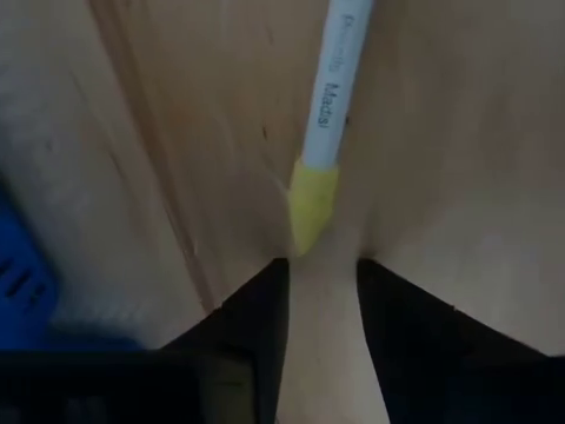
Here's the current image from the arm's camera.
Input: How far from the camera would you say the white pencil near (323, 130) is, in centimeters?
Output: 7.9cm
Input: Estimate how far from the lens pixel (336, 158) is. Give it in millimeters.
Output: 83mm
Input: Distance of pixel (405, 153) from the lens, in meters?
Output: 0.080m
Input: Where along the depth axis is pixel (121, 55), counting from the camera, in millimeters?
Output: 78mm
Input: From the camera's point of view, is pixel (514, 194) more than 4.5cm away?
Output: yes
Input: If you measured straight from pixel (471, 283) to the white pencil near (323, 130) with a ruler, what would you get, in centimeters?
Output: 5.7cm
